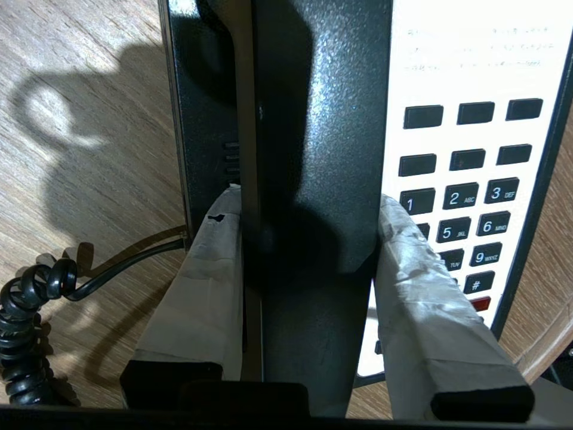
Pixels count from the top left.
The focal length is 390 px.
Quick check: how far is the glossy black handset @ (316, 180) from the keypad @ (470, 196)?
approximately 3.5 inches
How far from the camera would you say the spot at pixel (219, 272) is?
approximately 3.9 inches
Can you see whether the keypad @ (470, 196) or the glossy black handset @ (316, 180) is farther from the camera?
the keypad
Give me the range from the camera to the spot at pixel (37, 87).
approximately 5.5 inches
